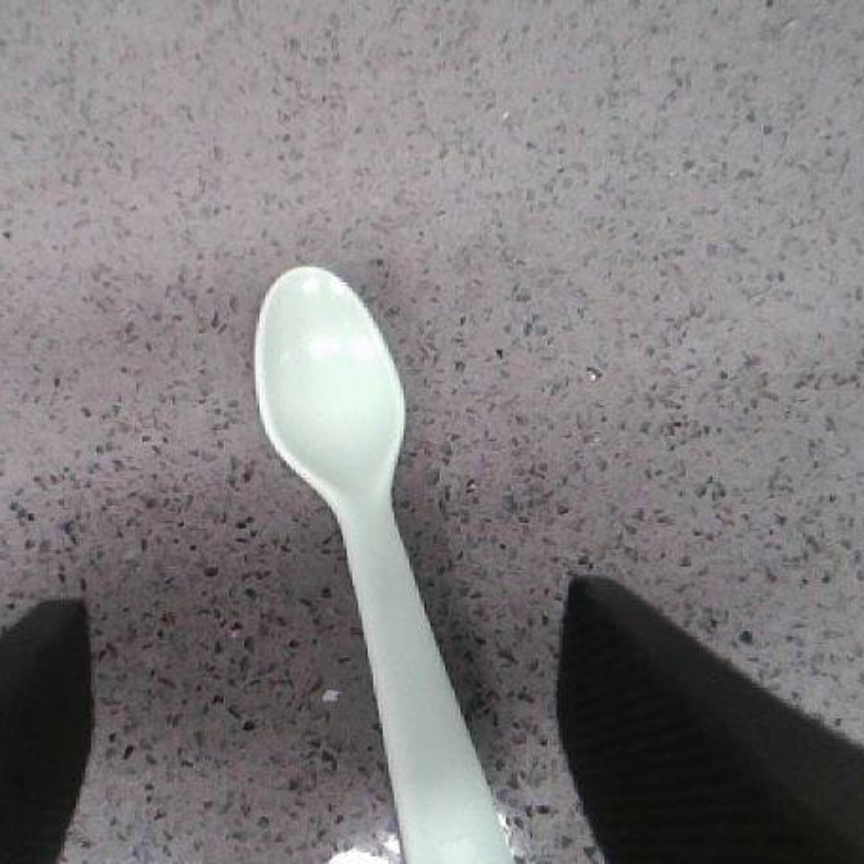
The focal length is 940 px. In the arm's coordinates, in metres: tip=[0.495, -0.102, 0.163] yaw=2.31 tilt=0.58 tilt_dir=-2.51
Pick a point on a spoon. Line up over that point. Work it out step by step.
Spoon: at (372, 569)
Spot straight below the gripper: (279, 631)
Offset right in the image ~ 0.021 m
Offset up in the image ~ 0.014 m
Image right, in the arm's axes = (cos(yaw), sin(yaw)) = (cos(2.31), sin(2.31)) = (-0.674, 0.739)
Image up, in the arm's axes = (-sin(yaw), cos(yaw)) = (-0.739, -0.674)
Move = offset right * image right + offset up * image up = 0.021 * (-0.674, 0.739) + 0.014 * (-0.739, -0.674) = (-0.025, 0.006) m
New position = tip + move = (0.495, -0.102) + (-0.025, 0.006) = (0.470, -0.096) m
Distance to move = sqrt((-0.025)**2 + 0.006**2) = 0.026 m
Lined up already (within 0.02 m)? 0.026 >= 0.02, so no
